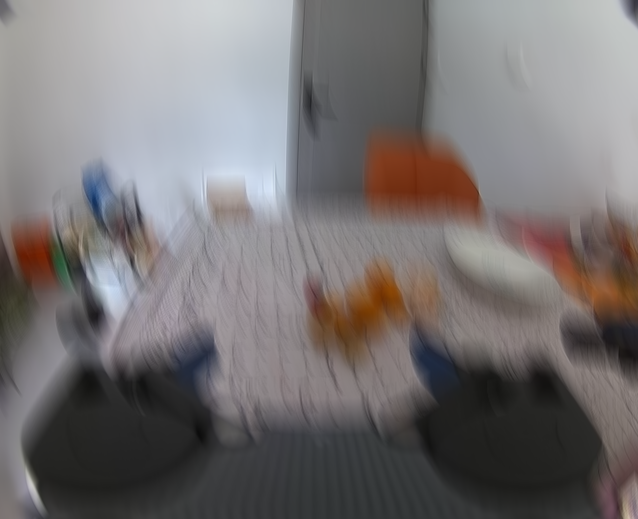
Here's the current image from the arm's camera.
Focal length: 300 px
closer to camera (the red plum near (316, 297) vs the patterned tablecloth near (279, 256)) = the red plum
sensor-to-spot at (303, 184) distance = 182 cm
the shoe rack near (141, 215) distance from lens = 172 cm
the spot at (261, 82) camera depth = 149 cm
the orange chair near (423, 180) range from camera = 96 cm
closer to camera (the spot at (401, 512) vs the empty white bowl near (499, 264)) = the spot at (401, 512)
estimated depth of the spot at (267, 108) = 157 cm
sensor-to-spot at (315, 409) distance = 22 cm
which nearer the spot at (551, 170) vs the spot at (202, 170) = the spot at (551, 170)
